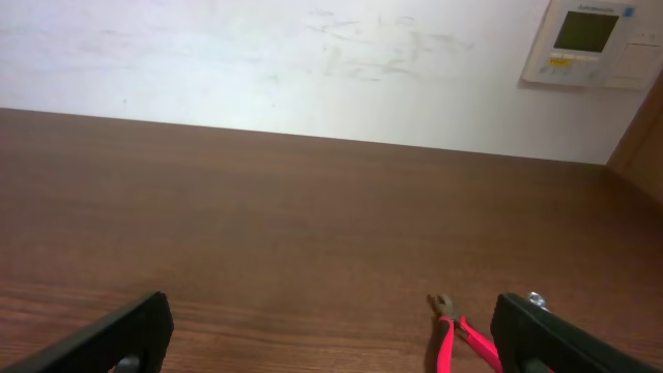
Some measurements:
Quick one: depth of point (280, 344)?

26.8 cm

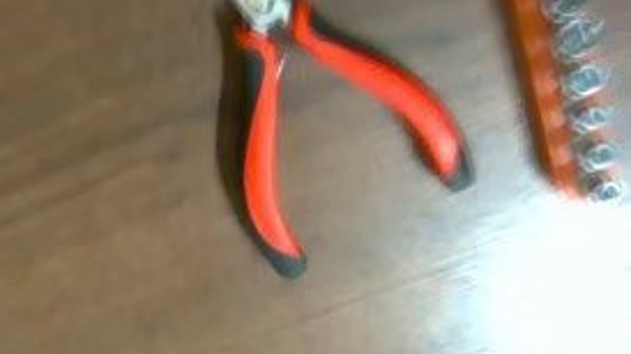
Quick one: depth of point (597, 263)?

28.8 cm

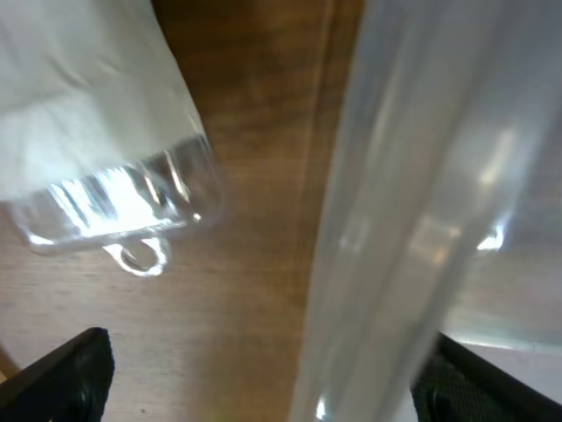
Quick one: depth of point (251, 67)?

11.3 cm

